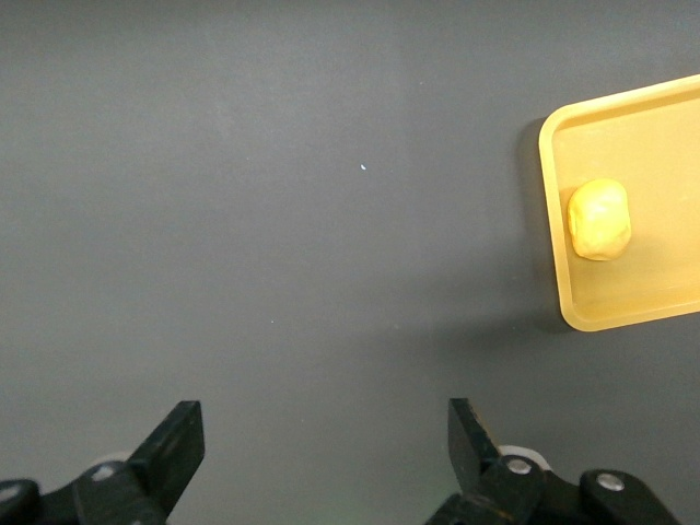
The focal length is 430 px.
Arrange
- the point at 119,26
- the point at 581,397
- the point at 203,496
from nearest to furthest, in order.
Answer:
the point at 119,26, the point at 581,397, the point at 203,496

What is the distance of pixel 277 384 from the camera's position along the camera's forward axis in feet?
1.86

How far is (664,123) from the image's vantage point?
0.48 m

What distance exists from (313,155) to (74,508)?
0.45 m

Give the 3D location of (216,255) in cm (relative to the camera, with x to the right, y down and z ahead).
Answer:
(-17.3, -1.5, 53.4)

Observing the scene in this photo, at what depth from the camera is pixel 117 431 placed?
0.59 metres

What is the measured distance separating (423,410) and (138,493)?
1.685 feet

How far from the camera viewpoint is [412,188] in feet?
1.67

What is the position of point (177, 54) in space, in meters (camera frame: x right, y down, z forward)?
(-0.204, -0.247, 0.488)

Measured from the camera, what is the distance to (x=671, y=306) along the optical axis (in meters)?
0.51

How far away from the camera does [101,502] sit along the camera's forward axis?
0.303 feet

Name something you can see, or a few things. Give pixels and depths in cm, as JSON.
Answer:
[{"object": "tray", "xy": [656, 131], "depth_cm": 48.1}]

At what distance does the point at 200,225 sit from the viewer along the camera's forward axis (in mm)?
527

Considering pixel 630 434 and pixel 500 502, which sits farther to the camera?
pixel 630 434

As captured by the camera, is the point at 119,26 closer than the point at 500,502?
No

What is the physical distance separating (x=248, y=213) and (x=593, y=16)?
44.9 centimetres

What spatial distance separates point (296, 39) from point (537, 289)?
413mm

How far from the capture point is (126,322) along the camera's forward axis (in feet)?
1.83
